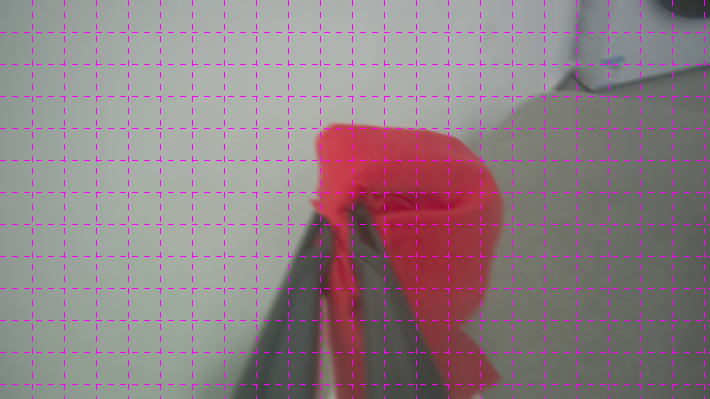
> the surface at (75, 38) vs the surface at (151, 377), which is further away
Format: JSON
{"estimate": "surface at (151, 377)"}
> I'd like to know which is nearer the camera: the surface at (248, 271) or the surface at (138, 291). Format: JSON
{"estimate": "surface at (138, 291)"}
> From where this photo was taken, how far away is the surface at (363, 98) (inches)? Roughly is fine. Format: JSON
{"estimate_in": 20}
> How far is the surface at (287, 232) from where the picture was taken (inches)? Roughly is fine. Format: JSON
{"estimate_in": 22}
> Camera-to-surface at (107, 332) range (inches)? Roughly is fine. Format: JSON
{"estimate_in": 18}
